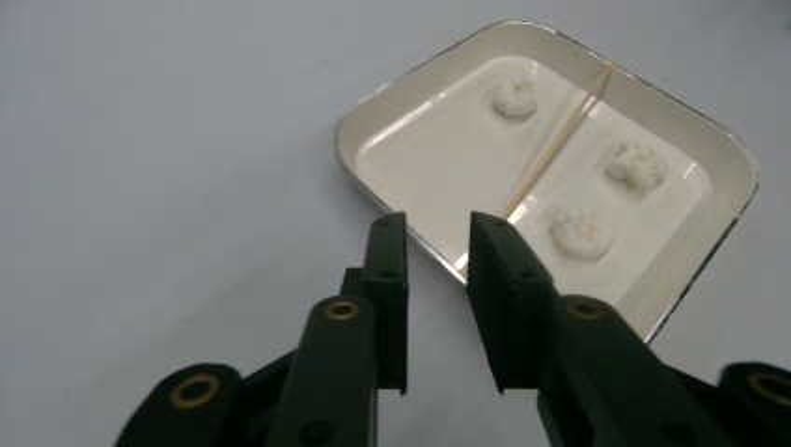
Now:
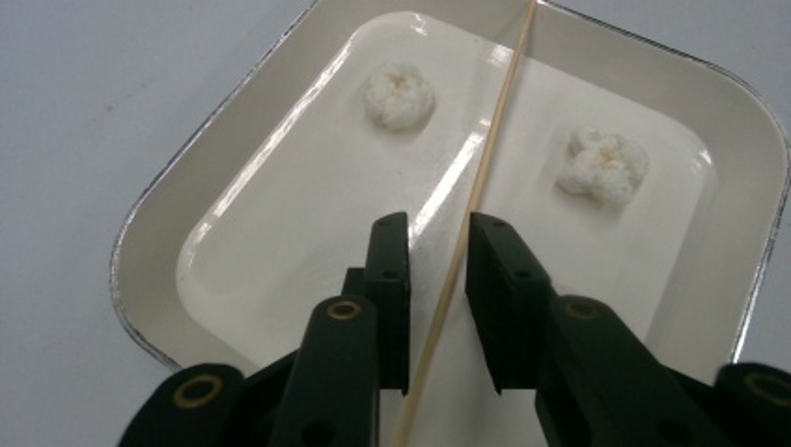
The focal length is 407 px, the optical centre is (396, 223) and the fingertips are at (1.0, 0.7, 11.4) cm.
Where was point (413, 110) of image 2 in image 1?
[524, 105]
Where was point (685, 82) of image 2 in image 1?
[700, 132]
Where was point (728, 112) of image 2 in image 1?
[724, 153]
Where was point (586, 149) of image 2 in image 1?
[629, 150]
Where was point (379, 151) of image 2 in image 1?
[495, 127]
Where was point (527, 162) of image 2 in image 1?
[587, 155]
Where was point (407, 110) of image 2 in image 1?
[521, 104]
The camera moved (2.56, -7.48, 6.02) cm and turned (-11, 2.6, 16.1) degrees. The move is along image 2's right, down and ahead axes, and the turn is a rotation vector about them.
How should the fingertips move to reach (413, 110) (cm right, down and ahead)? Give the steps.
In image 1: (524, 105)
Lens distortion: small
Without the rotation = (524, 105) rotated by (11, -2.6, -16.1) degrees = (463, -15)
Disparity in y = -15 - 110 = -125 px
Pixels from centre = -15 - 223 = -238 px
Depth = (focal length * move down - pixels from centre * move ahead) / disparity = (407 * (-7.48) - (-238) * 6.02) / (-125) = (-3044.36 - (-1432.76)) / (-125) = -1611.6 / (-125) = 12.9 cm
Right of the camera = (x - centre x) * depth / focal length = (413 - 396) * 12.9 / 407 = 0.5 cm
Down from the camera = (y - centre y) * depth / focal length = (110 - 223) * 12.9 / 407 = -3.6 cm
Offset = (right, down, depth) - fingertips = (0.5, -3.6, 12.9) - (1.0, 0.7, 11.4) = (-0.5, -4.3, 1.5) cm
If I closed now, would that point be between the fingertips? no
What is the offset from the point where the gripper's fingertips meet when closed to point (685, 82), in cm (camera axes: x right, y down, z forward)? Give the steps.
In image 1: (700, 132)
Lens distortion: small
Without the rotation = (700, 132) rotated by (11, -2.6, -16.1) degrees = (647, -35)
Disparity in y = -35 - 82 = -117 px
Pixels from centre = -35 - 223 = -258 px
Depth = (focal length * move down - pixels from centre * move ahead) / disparity = (407 * (-7.48) - (-258) * 6.02) / (-117) = (-3044.36 - (-1553.16)) / (-117) = -1491.2 / (-117) = 12.7 cm
Right of the camera ≈ 9.2 cm
Down from the camera ≈ -4.5 cm
Offset = (right, down, depth) - fingertips = (9.2, -4.5, 12.7) - (1.0, 0.7, 11.4) = (8.2, -5.2, 1.3) cm
If I closed now, would that point be between the fingertips? no
